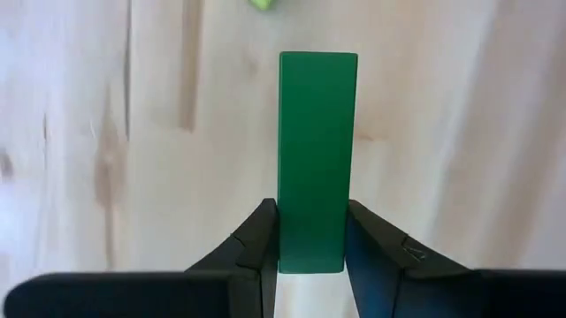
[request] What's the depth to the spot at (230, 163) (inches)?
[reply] 7.7in.
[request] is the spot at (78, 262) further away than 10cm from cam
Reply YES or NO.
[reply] YES.
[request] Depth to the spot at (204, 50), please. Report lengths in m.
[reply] 0.176m.
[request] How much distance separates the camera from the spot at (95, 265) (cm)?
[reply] 21.2cm.
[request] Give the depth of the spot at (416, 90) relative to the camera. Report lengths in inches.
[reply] 7.2in.
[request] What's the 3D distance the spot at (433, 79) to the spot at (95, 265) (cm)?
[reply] 27.3cm.
